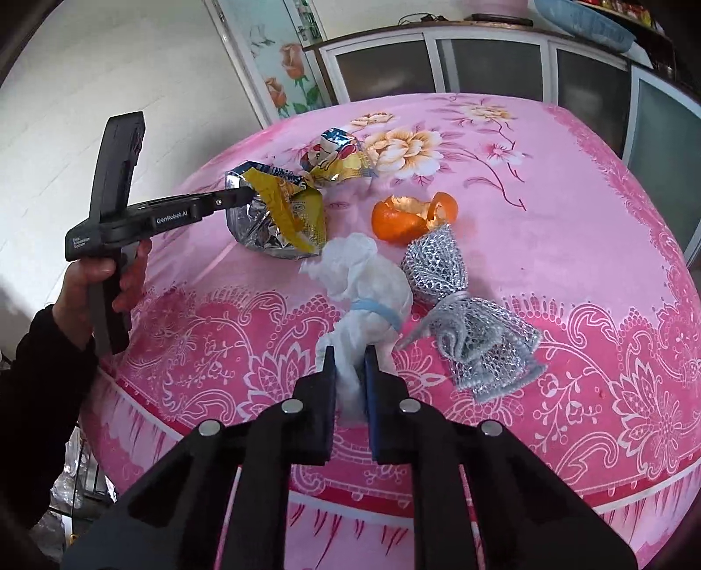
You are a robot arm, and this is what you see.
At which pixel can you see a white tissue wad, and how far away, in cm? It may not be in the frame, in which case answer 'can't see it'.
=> column 368, row 285, 13.3 centimetres
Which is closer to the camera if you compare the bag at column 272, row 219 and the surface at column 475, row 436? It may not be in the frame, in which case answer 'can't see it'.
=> The surface at column 475, row 436
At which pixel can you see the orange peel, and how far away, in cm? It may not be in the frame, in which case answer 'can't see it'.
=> column 408, row 217, 18.3 centimetres
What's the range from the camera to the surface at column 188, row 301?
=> About 23.1 centimetres
